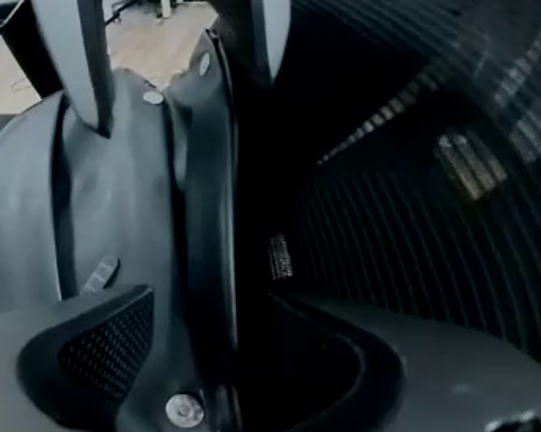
From where the picture was taken, point x=21, y=110 is about 73.7cm away.
The range from the camera to the bag at pixel x=129, y=200 is 14.2cm.
The distance between the lens and point x=18, y=129 is 12.5cm.
In camera coordinates, point x=96, y=128 has a depth of 10.0cm.
Relative to the camera, point x=104, y=165 is deeper than point x=82, y=69 by 6.8cm.
